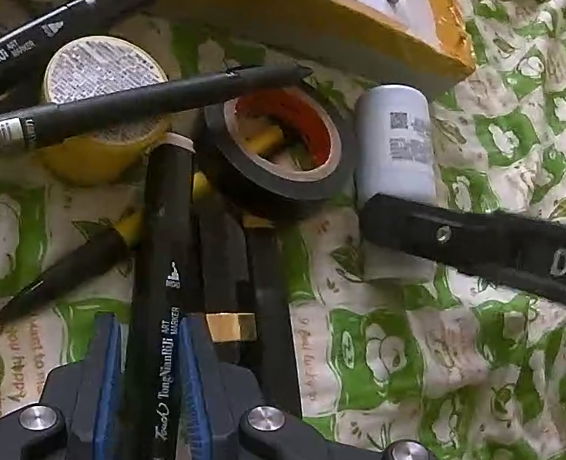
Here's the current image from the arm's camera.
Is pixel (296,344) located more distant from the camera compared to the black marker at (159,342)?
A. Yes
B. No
A
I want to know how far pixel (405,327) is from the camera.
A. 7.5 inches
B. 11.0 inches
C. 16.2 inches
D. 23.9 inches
A
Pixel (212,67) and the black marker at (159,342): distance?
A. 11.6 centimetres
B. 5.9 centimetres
A
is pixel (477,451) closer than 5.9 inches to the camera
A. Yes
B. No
B
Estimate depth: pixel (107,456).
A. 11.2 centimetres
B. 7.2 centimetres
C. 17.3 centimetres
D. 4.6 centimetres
B
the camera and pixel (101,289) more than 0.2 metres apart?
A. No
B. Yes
A
